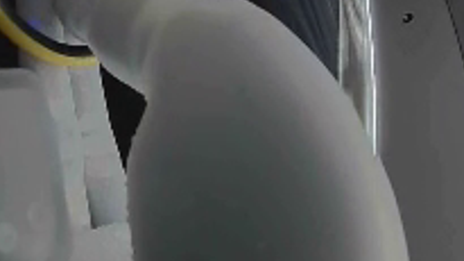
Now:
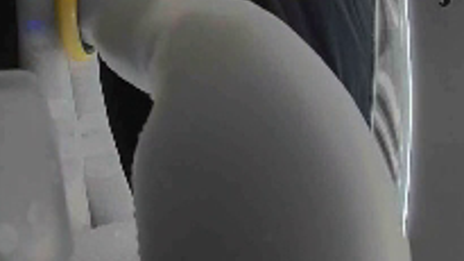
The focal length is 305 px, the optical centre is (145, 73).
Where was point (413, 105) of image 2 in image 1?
[377, 123]
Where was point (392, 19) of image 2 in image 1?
[356, 36]
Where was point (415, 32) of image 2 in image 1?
[379, 50]
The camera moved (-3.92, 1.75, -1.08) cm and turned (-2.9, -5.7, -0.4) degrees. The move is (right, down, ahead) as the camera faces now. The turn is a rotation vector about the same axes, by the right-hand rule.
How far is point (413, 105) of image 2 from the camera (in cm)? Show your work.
Match in image 1: (377, 123)
Lens distortion: too large to triangulate
Depth by eye ≈ 125.0 cm
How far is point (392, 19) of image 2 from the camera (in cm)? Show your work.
Match in image 1: (356, 36)
Lens distortion: too large to triangulate
Depth by eye ≈ 157.3 cm
